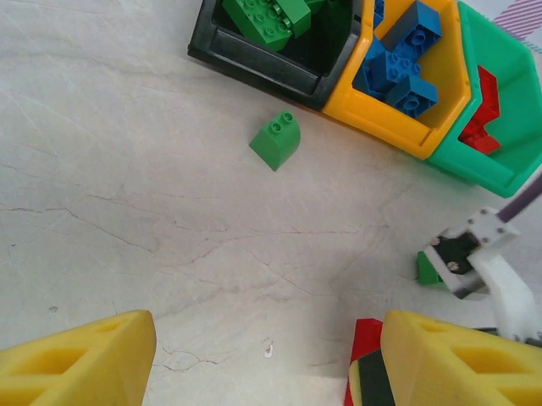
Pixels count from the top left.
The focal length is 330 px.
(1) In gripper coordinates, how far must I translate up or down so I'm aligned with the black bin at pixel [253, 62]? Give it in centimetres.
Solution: up by 5.8cm
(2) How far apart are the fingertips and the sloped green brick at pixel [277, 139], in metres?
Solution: 0.186m
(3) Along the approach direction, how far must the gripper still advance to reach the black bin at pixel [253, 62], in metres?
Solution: 0.217m
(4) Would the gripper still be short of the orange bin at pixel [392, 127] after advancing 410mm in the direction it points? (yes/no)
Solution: no
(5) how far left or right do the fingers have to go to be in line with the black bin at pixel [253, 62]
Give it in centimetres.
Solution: left by 1.0cm
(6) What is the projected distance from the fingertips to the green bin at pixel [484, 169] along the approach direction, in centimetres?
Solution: 25.5cm
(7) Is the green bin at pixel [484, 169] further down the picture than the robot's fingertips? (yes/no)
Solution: no
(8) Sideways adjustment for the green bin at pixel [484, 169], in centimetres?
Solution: right by 22.7cm
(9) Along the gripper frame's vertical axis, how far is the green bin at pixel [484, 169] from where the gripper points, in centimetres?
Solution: down by 4.6cm
